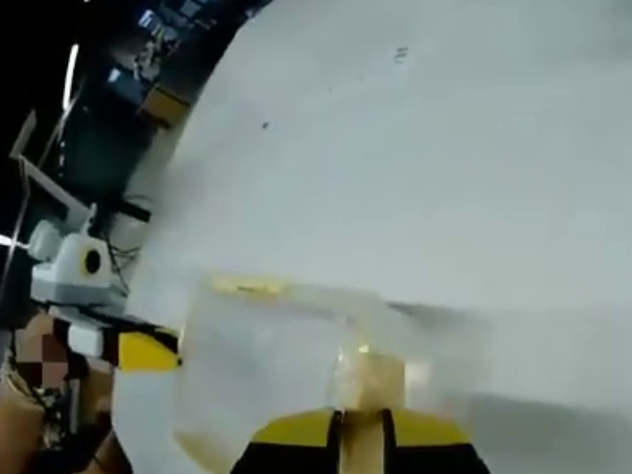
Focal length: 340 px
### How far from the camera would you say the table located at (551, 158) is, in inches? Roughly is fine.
6 inches

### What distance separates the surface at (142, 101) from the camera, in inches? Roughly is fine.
179 inches

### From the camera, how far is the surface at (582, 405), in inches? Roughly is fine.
4 inches

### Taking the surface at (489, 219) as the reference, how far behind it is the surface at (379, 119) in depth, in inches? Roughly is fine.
4 inches

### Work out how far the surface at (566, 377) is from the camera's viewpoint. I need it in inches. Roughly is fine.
5 inches

